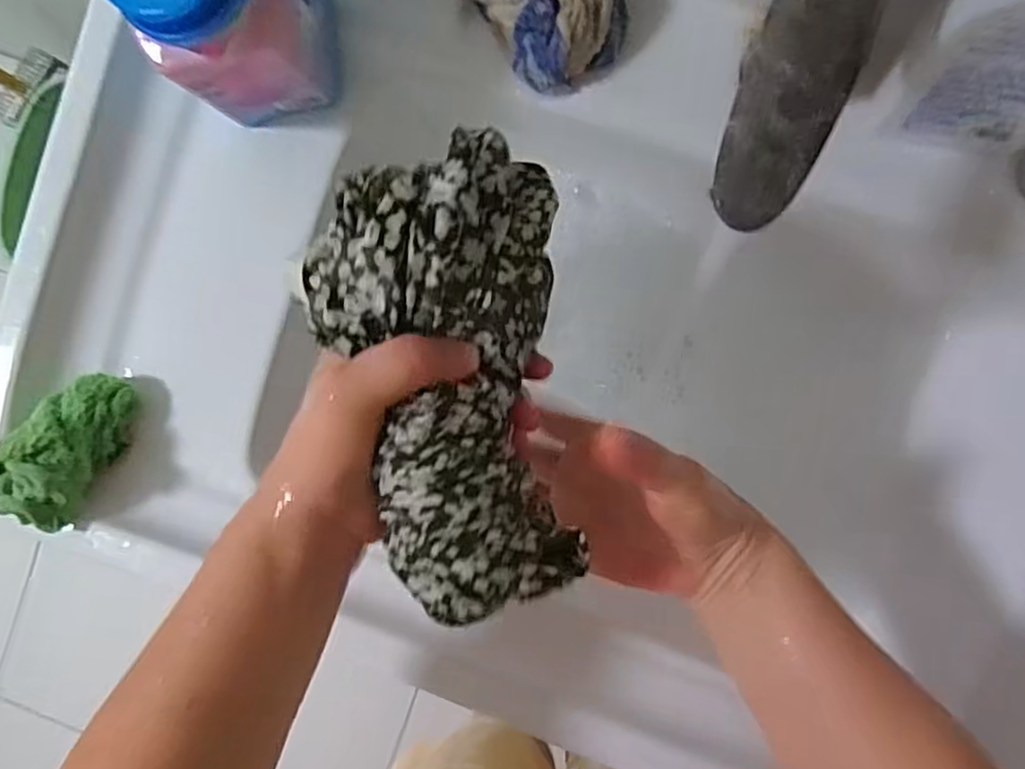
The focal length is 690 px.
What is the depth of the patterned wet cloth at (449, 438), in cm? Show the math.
Endpoints: (395, 166), (539, 598)
Physical size ~ 19.3 cm
Size in the image = sqrt((539 - 395)**2 + (598 - 166)**2) = 455 px
Depth = focal length * physical size / size in the image = 690 * 19.3 / 455 = 29.3 cm
